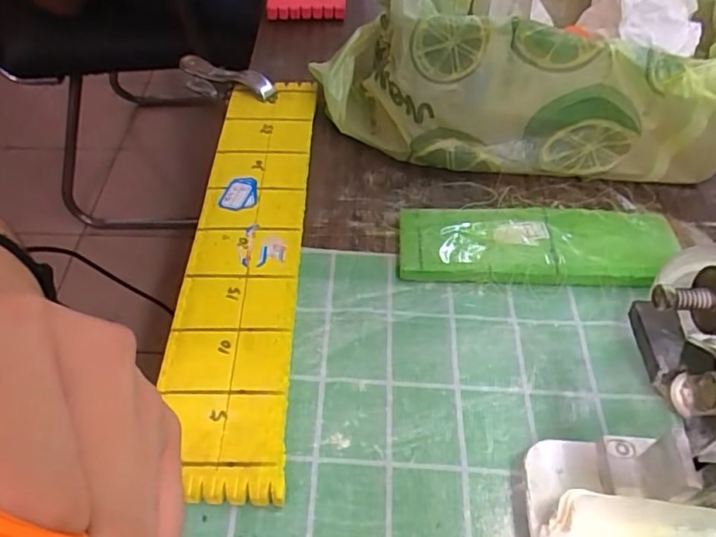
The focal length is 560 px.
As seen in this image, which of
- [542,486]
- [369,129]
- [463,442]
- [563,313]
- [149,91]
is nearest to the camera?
[542,486]

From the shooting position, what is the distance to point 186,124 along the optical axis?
1.540 meters

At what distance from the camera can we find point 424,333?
342mm

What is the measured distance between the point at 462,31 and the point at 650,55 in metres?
0.116

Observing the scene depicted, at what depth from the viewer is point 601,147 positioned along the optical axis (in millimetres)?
407

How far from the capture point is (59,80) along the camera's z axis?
0.987m

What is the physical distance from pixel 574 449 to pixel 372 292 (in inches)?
5.73

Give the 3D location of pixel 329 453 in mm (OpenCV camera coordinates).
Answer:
(-15, 98, 295)

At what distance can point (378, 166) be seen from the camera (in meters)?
0.435

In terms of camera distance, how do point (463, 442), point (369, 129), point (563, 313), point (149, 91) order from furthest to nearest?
point (149, 91) → point (369, 129) → point (563, 313) → point (463, 442)

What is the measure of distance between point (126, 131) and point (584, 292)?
4.871ft

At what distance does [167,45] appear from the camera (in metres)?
0.941

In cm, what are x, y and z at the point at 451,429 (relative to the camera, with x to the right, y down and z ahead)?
(5.0, 8.7, 30.6)

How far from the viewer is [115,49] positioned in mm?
967

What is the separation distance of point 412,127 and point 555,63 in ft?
0.327

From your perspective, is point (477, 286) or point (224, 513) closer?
point (224, 513)

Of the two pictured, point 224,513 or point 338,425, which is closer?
point 224,513

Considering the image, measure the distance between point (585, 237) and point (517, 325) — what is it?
3.24 inches

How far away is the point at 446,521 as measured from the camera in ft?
0.911

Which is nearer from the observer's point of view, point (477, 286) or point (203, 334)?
point (203, 334)

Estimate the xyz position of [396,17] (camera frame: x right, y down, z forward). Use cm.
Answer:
(2.5, -16.3, 36.4)

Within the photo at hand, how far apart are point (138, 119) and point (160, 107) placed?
0.240 ft

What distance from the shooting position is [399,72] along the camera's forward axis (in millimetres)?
376
